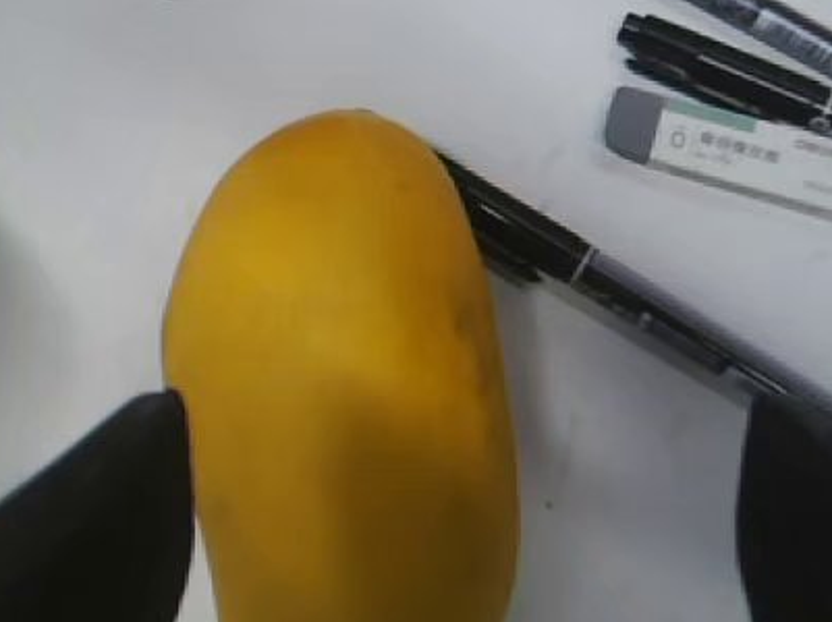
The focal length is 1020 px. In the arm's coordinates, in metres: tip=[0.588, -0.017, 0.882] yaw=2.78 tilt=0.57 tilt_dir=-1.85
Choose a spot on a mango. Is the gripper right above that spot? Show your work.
Mango: at (345, 419)
Where the gripper would land: (478, 450)
Error right in the picture ≈ -0.019 m
Error up in the picture ≈ 0.008 m
Picture right, in the arm's axes = (cos(yaw), sin(yaw)) = (cos(2.78), sin(2.78)) = (-0.935, 0.354)
Picture up, in the arm's axes = (-sin(yaw), cos(yaw)) = (-0.354, -0.935)
Move = error right × picture right + error up × picture up = -0.019 × (-0.935, 0.354) + 0.008 × (-0.354, -0.935) = (0.015, -0.014) m
Target = tip + move = (0.588, -0.017) + (0.015, -0.014) = (0.603, -0.031) m
Length of the move = √(0.015² + (-0.014)²) = 0.021 m
Lined up (within 0.02 m)? 0.021 ≥ 0.02, so no
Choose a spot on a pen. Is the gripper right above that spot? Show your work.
Pen: at (687, 334)
Where the gripper would land: (478, 450)
Error right in the picture ≈ 0.046 m
Error up in the picture ≈ 0.025 m
Picture right, in the arm's axes = (cos(yaw), sin(yaw)) = (cos(2.78), sin(2.78)) = (-0.935, 0.354)
Picture up, in the arm's axes = (-sin(yaw), cos(yaw)) = (-0.354, -0.935)
Move = error right × picture right + error up × picture up = 0.046 × (-0.935, 0.354) + 0.025 × (-0.354, -0.935) = (-0.052, -0.007) m
Target = tip + move = (0.588, -0.017) + (-0.052, -0.007) = (0.536, -0.024) m
Length of the move = √((-0.052)² + (-0.007)²) = 0.052 m
Lined up (within 0.02 m)? 0.052 ≥ 0.02, so no
